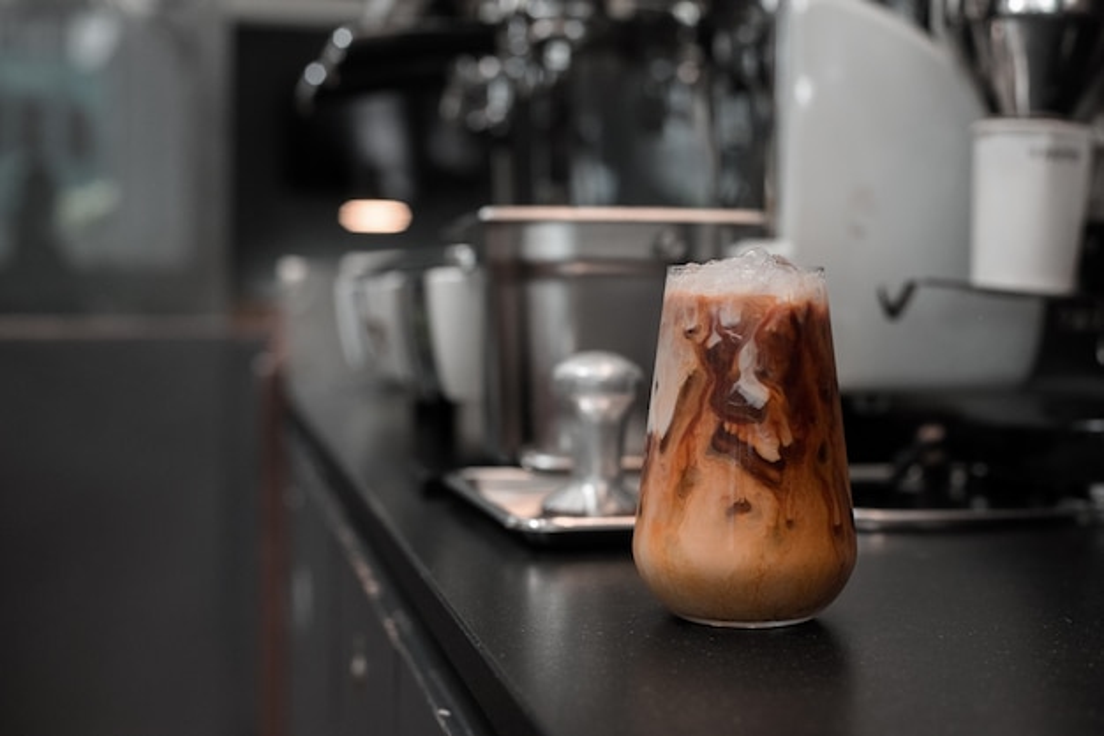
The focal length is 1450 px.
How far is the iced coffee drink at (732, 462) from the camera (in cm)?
56.7
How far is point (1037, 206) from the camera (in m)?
0.878
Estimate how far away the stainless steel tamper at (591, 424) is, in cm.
82.3
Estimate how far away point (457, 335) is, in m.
1.447
